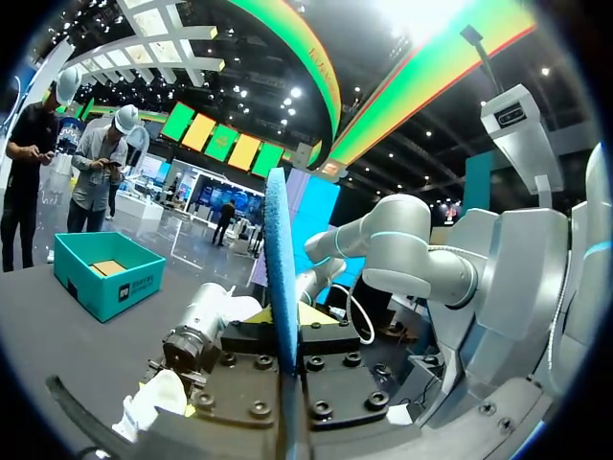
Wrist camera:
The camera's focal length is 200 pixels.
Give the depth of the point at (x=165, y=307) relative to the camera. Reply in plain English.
0.57 m, roughly.
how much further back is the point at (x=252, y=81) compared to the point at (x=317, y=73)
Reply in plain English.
That's about 1.51 m.
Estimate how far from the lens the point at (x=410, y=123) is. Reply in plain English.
I'd estimate 3.96 m.
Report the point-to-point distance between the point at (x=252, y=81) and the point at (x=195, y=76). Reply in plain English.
Roughly 1.64 m.
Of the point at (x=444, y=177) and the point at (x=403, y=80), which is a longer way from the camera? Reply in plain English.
The point at (x=444, y=177).
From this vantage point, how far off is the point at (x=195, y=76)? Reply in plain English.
Close to 3.77 m.
